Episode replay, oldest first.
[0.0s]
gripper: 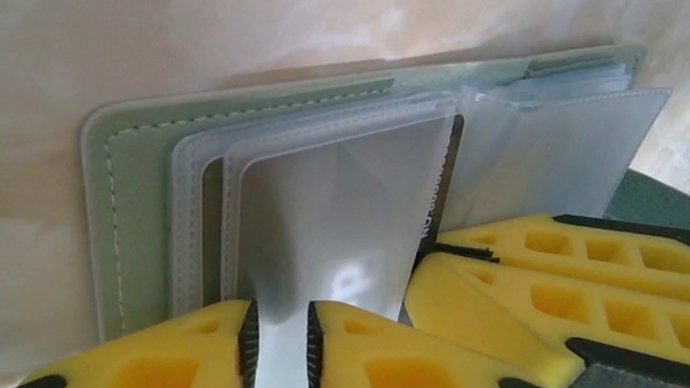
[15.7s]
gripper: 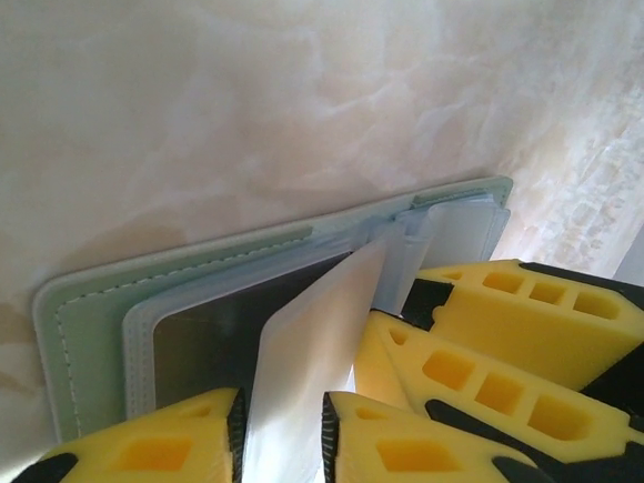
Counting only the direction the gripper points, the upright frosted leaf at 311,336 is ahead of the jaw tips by 1 cm.
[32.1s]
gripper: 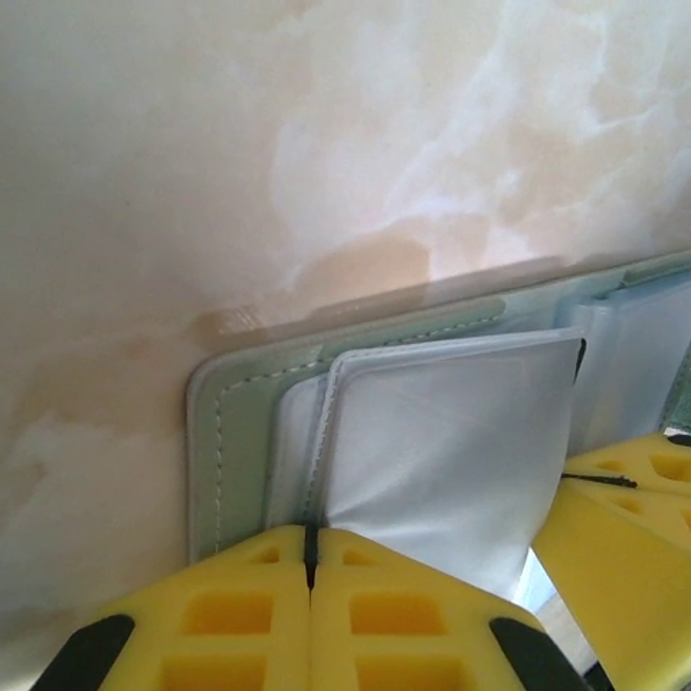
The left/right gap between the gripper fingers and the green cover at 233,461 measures 1 cm to the left.
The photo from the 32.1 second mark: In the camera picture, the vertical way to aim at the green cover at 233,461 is up.
